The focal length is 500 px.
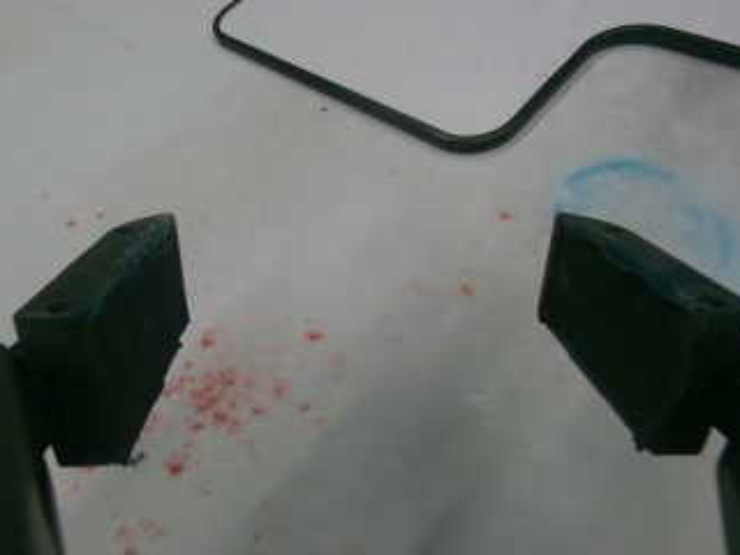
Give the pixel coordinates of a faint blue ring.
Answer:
(657,202)

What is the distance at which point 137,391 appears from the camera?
0.084 meters

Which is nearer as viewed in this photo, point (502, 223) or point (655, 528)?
point (655, 528)

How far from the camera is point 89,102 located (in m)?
0.222

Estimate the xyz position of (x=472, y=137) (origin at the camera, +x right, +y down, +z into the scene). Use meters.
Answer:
(0.034, -0.047, 0.171)

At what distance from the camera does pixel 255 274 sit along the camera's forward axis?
158 mm

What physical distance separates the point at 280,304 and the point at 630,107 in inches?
5.21

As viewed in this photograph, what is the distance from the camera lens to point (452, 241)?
0.507ft

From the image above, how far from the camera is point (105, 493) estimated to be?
128 millimetres

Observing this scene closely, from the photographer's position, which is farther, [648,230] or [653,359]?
[648,230]

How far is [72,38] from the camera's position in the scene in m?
0.255

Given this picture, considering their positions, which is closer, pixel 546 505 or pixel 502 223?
pixel 546 505

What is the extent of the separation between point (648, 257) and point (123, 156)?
190 mm

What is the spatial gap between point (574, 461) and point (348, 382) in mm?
58

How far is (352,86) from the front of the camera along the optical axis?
0.638 feet

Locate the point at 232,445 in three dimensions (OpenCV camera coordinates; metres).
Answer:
(-0.037, 0.044, 0.130)

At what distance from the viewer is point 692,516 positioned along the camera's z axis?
0.110m

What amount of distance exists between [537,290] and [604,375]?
53 millimetres
